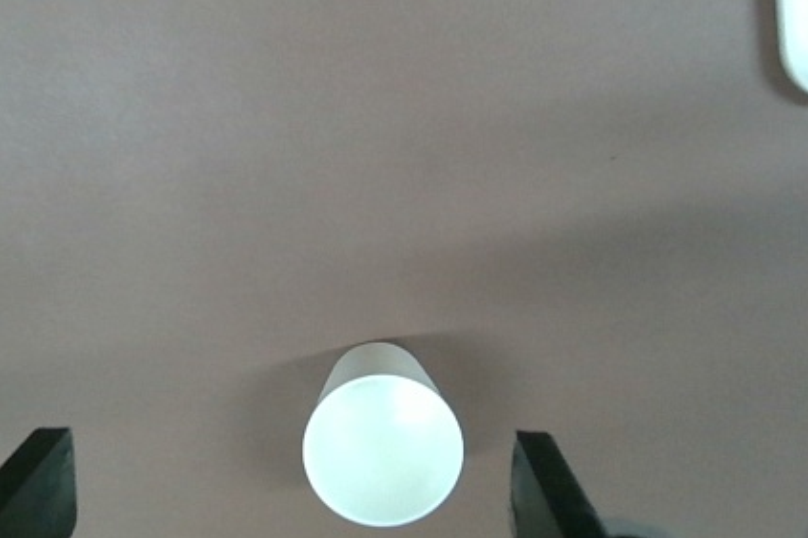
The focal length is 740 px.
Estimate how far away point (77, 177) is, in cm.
42.7
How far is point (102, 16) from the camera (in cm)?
41.6
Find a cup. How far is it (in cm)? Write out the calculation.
Pixel: (381, 431)
Edge pixels: (316, 404), (458, 475)
Span in the image = √((458 − 316)² + (475 − 404)²) = 159 px
Real span ≈ 7.4 cm
Depth = focal length × real span ÷ span in the image = 740 × 7.4 ÷ 159 = 34.4 cm
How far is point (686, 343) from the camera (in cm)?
42.9
